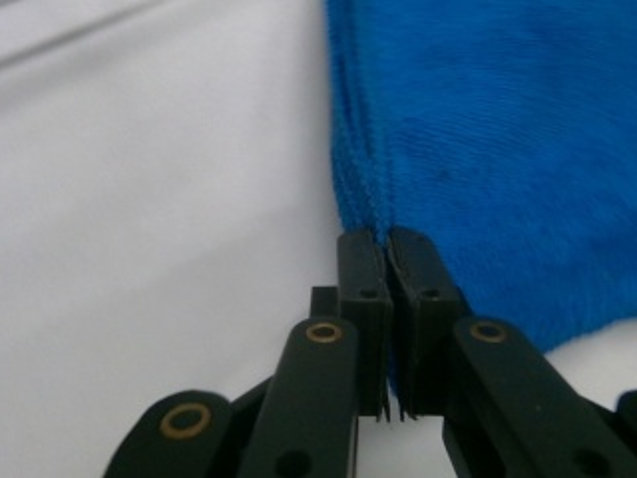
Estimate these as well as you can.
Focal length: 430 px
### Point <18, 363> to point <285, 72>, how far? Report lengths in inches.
4.5

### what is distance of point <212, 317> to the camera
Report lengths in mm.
119

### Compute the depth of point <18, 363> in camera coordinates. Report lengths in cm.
10.9

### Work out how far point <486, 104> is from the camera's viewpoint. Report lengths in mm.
137

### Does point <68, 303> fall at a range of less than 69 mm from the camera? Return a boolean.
false

